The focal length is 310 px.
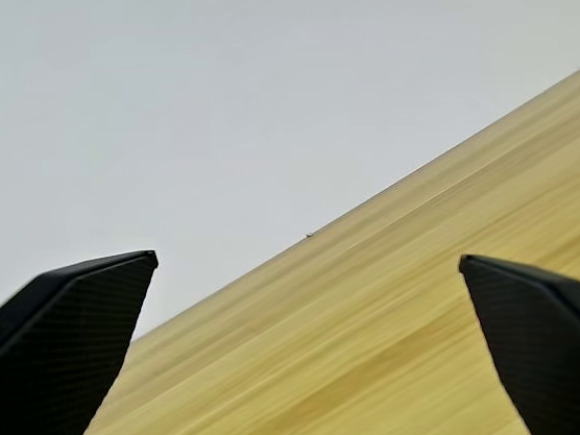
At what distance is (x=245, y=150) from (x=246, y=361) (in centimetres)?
43.7

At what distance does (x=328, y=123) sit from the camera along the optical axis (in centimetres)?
70.9

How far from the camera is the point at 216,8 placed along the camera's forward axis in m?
0.634

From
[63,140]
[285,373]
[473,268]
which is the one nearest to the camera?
[473,268]

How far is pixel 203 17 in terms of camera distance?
2.087 feet

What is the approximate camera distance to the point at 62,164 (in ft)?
2.200

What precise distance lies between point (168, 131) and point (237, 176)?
0.167 m

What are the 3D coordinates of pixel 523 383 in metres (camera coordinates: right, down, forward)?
(0.050, 0.035, 0.065)

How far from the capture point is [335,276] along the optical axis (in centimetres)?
52.9

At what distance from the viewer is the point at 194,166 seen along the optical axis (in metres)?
0.694

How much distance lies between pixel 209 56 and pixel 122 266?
2.215ft

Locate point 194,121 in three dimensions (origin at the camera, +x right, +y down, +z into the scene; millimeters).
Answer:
(-200, -201, 675)

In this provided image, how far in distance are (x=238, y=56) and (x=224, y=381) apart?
0.600 metres

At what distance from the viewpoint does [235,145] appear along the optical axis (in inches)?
27.33

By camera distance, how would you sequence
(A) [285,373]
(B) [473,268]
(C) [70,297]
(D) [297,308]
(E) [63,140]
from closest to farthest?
(C) [70,297] < (B) [473,268] < (A) [285,373] < (D) [297,308] < (E) [63,140]

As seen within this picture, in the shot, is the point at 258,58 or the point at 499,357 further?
the point at 258,58

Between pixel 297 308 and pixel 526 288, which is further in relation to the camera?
pixel 297 308

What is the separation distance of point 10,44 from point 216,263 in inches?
22.90

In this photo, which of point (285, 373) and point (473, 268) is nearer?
point (473, 268)

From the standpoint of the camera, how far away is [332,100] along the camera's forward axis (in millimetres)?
699

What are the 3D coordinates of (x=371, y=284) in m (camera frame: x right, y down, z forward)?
(0.118, 0.097, 0.449)

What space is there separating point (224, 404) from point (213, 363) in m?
0.111

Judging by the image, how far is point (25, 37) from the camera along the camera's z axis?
61.9 centimetres
